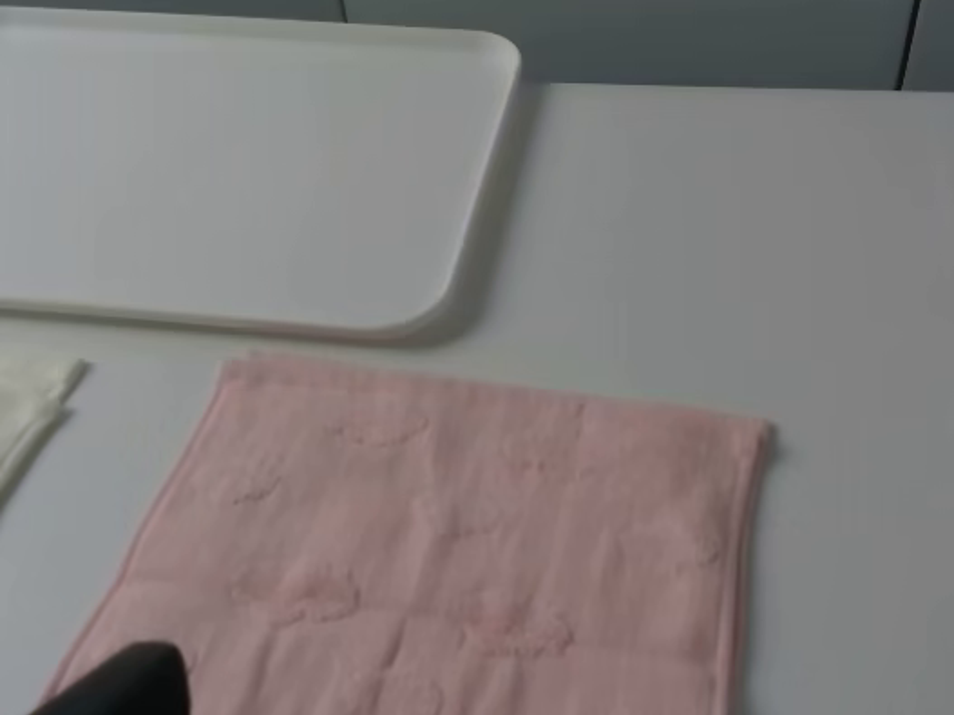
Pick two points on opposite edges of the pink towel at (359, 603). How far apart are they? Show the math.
True size ≈ 23.5 cm
Edges: (120, 575), (736, 647)
Size in the image = √((736 − 120)² + (647 − 575)²) = 620 px
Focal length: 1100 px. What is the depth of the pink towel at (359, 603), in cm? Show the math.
Distance = focal length × true size ÷ size in the image = 1100 × 23.5 ÷ 620 = 41.7 cm
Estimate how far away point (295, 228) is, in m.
0.558
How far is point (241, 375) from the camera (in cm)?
49.0
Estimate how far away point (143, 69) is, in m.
0.654
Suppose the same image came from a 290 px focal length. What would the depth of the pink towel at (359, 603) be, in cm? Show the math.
Distance = focal length × true size ÷ size in the image = 290 × 23.5 ÷ 620 = 11.0 cm
